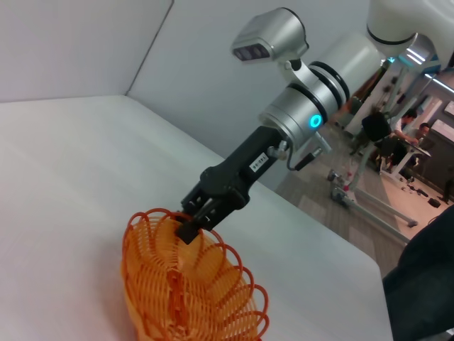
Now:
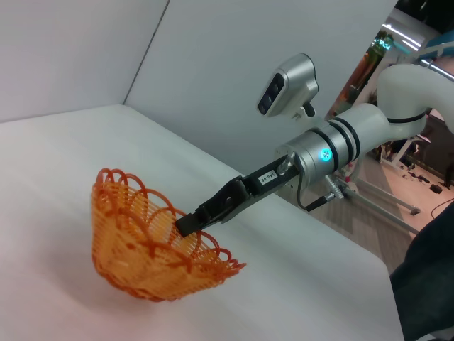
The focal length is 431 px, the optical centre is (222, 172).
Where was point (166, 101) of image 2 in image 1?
[169, 93]
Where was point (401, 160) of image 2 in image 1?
[400, 172]
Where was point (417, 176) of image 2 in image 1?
[416, 189]
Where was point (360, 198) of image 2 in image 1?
[358, 207]
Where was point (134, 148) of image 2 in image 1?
[135, 136]
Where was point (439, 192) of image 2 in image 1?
[437, 206]
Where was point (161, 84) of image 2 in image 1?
[165, 77]
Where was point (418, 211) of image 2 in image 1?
[416, 223]
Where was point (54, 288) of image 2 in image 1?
[50, 258]
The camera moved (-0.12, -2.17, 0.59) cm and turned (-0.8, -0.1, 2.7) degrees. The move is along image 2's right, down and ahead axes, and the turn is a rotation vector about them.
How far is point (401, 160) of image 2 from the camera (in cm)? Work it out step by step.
Match in image 1: (400, 172)
Lens distortion: small
Without the rotation = (400, 172) rotated by (0.8, 0.1, -2.7) degrees = (401, 158)
Shift in y = 158 - 160 = -2 px, too small to triangulate
Depth ≈ 542.0 cm
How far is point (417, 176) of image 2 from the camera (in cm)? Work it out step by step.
Match in image 1: (416, 189)
Lens distortion: small
Without the rotation = (416, 189) rotated by (0.8, 0.1, -2.7) degrees = (417, 174)
Shift in y = 174 - 176 = -2 px, too small to triangulate
Depth ≈ 532.7 cm
